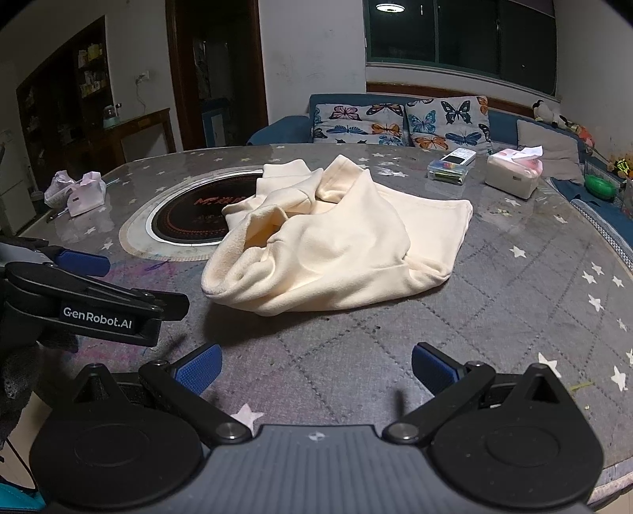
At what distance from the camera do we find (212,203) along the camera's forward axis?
1.379 ft

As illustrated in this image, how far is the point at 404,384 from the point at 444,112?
205.5cm

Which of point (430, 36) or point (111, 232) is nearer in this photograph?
point (111, 232)

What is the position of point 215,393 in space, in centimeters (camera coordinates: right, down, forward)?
(-6.4, 7.6, 16.9)

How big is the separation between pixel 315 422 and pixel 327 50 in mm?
2347

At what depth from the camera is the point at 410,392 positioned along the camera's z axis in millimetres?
164

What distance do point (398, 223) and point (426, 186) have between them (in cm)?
19.3

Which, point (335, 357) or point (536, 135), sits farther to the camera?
point (536, 135)

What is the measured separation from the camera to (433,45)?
200.5 centimetres

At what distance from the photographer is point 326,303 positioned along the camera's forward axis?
0.216m

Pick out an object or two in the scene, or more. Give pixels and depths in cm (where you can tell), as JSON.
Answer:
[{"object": "tissue box", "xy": [512, 174], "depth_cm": 38.6}, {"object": "clear plastic box", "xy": [449, 168]}, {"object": "garment", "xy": [336, 244], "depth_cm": 24.4}]

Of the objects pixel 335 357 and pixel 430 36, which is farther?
pixel 430 36

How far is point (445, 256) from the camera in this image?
0.839 feet

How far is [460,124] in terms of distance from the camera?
1648mm

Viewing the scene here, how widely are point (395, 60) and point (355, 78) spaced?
2.521 ft

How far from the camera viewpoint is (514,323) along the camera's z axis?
0.196 m

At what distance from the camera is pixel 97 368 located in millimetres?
71

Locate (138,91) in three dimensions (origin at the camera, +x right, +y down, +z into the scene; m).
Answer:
(-1.686, -1.731, 2.020)
